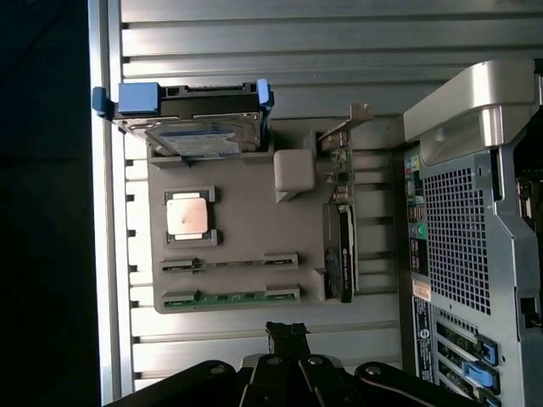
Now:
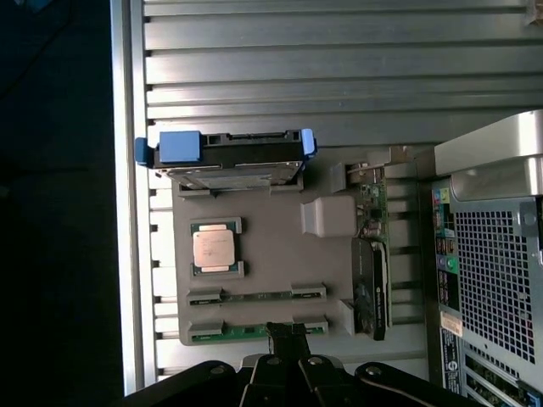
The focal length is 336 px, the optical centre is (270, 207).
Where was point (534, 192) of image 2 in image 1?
[487, 143]
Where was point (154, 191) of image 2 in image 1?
[131, 161]
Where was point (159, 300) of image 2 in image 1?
[135, 269]
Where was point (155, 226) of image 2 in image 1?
[131, 196]
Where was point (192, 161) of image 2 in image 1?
[150, 111]
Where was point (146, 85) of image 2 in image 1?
[122, 57]
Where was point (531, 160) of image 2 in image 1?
[485, 112]
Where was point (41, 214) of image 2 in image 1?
[34, 205]
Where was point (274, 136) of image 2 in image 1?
[232, 88]
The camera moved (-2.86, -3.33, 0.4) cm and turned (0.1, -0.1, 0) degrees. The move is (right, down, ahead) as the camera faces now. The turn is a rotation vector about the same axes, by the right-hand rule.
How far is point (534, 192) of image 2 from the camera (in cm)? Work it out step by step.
In image 1: (487, 143)
Lens distortion: small
With the camera's turn undone = (487, 143) rotated by (-0.1, 0.1, 0) degrees = (488, 144)
Shift in y = 144 - 192 = -48 px
Pixels from centre = 144 - 207 = -63 px
Depth = (focal length * move down - pixels from centre * move ahead) / shift = (336 * (-3.33) - (-63) * 0.4) / (-48) = (-1118.88 - (-25.2)) / (-48) = -1093.68 / (-48) = 22.8 cm
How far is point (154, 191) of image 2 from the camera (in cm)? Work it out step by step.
In image 1: (131, 161)
Lens distortion: small
With the camera's turn undone = (131, 161) rotated by (-0.1, 0.1, 0) degrees = (132, 162)
Shift in y = 162 - 191 = -29 px
Pixels from centre = 162 - 207 = -45 px
Depth = (focal length * move down - pixels from centre * move ahead) / shift = (336 * (-3.33) - (-45) * 0.4) / (-29) = (-1118.88 - (-18)) / (-29) = -1100.88 / (-29) = 38.0 cm
